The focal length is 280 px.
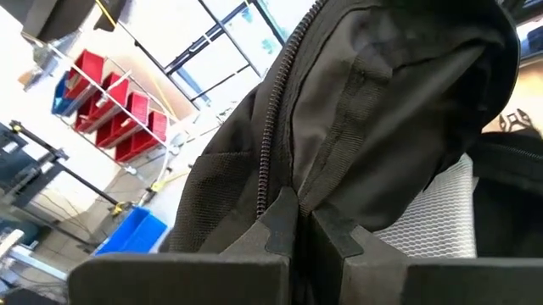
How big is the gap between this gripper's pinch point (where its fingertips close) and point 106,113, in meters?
3.923

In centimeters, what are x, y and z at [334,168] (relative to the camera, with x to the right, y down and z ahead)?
(2.2, 0.5, 9.9)

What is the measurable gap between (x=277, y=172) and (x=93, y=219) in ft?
14.047

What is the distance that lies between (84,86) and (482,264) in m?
3.925

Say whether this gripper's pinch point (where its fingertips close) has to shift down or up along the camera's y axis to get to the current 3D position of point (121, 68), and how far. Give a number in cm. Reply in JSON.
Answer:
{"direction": "up", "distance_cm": 108.4}

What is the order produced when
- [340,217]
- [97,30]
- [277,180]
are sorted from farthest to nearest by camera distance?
[97,30], [277,180], [340,217]

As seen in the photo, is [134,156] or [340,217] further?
[134,156]

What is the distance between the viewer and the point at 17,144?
2.533 meters

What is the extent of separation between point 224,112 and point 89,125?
1.820 metres

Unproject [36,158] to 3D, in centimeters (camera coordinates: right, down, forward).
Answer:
(-233.7, 3.5, 267.7)

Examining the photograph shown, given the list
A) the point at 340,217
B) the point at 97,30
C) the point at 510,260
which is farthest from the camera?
the point at 97,30

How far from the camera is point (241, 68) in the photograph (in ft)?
11.403

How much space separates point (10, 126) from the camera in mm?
2482

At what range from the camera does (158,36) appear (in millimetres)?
3183

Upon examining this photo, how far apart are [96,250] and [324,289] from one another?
362.4cm

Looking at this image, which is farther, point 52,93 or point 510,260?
point 52,93

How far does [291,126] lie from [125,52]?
3.787m

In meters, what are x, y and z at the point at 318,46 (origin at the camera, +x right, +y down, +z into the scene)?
(0.018, -0.044, 0.109)

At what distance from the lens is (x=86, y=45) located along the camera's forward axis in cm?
312.7

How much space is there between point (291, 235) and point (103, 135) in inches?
169.31

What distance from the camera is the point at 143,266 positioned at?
34mm

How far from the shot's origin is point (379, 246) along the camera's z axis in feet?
0.204

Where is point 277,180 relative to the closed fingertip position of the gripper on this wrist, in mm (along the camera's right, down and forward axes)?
(-9, -9, 0)

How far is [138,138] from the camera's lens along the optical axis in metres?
3.633

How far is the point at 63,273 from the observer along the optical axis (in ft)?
9.367

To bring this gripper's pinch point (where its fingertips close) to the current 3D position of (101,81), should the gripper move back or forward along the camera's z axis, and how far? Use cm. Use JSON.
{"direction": "forward", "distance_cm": 303.8}

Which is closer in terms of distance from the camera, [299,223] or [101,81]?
[299,223]
